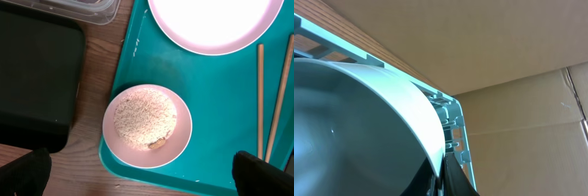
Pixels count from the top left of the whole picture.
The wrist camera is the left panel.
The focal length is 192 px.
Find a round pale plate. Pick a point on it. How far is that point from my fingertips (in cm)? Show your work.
Where the fingertips would meet: pixel (140, 158), depth ≈ 9.5 cm
Round pale plate: pixel (216, 14), depth ≈ 27.1 cm
Forward = object depth - fingertip depth = 27.1 - 9.5 = 17.6 cm
Right of the fingertips ≈ 10.6 cm
Down from the fingertips ≈ -14.4 cm
Total distance = √(forward² + right² + down²) = √(17.6² + 10.6² + (-14.4)²) = 25.1 cm
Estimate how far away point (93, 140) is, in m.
0.31
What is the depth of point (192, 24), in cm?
27.2
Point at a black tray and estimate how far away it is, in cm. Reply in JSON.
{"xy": [13, 72], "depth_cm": 28.0}
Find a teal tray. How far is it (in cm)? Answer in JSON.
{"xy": [218, 138], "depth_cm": 31.3}
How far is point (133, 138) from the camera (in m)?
0.29
